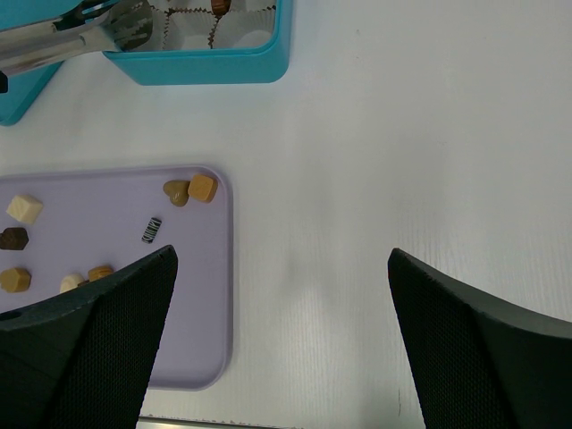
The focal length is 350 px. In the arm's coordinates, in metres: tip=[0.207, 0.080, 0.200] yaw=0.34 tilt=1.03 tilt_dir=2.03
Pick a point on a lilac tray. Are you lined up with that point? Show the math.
Lilac tray: at (90, 225)
Going straight down, the gripper lands at: (320, 260)
Error right in the image ≈ -0.247 m
Error up in the image ≈ 0.036 m
Image right, in the arm's axes = (cos(yaw), sin(yaw)) = (cos(0.34), sin(0.34)) = (0.943, 0.333)
Image up, in the arm's axes = (-sin(yaw), cos(yaw)) = (-0.333, 0.943)
Move = error right × image right + error up × image up = -0.247 × (0.943, 0.333) + 0.036 × (-0.333, 0.943) = (-0.245, -0.048) m
Target = tip + move = (0.207, 0.080) + (-0.245, -0.048) = (-0.038, 0.032) m
Length of the move = √((-0.245)² + (-0.048)²) = 0.250 m
Lined up (within 0.02 m)? 0.250 ≥ 0.02, so no
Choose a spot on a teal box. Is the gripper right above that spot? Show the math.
Teal box: at (263, 64)
Going straight down, the gripper lands at: (320, 260)
Error right in the image ≈ -0.050 m
Error up in the image ≈ 0.185 m
Image right, in the arm's axes = (cos(yaw), sin(yaw)) = (cos(0.34), sin(0.34)) = (0.943, 0.333)
Image up, in the arm's axes = (-sin(yaw), cos(yaw)) = (-0.333, 0.943)
Move = error right × image right + error up × image up = -0.050 × (0.943, 0.333) + 0.185 × (-0.333, 0.943) = (-0.109, 0.158) m
Target = tip + move = (0.207, 0.080) + (-0.109, 0.158) = (0.098, 0.238) m
Length of the move = √((-0.109)² + 0.158²) = 0.192 m
Lined up (within 0.02 m)? 0.192 ≥ 0.02, so no
